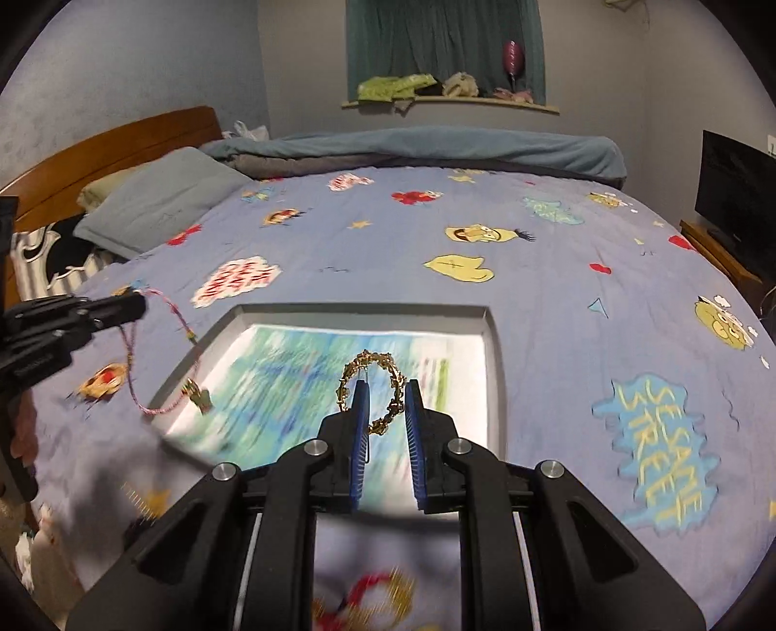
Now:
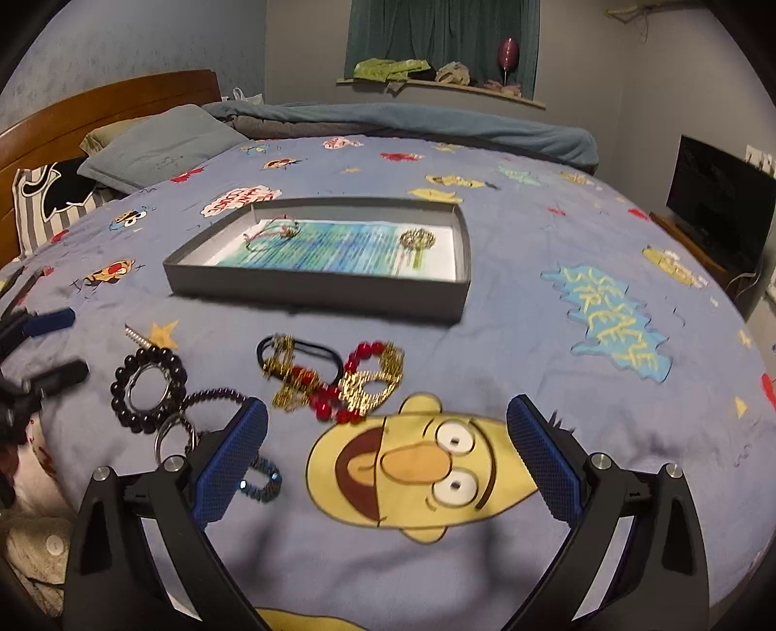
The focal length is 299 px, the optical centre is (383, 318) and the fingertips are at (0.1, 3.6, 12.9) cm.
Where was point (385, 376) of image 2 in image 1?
[392, 606]
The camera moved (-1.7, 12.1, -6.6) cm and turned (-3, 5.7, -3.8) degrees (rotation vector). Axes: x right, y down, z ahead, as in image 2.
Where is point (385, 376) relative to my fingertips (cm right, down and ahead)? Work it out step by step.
Match in image 1: (392, 606)
Lens distortion: too large to triangulate
Estimated depth: about 18.4 cm
Right of the camera = (x - centre x) * depth / focal length = (385 - 383) * 18.4 / 299 = 0.1 cm
Down from the camera = (y - centre y) * depth / focal length = (376 - 318) * 18.4 / 299 = 3.6 cm
From the fingertips = (right, down, depth) - fingertips = (0.1, 3.6, 18.4) - (0.1, 3.6, 12.9) = (0.0, 0.0, 5.5) cm
Between the fingers? no
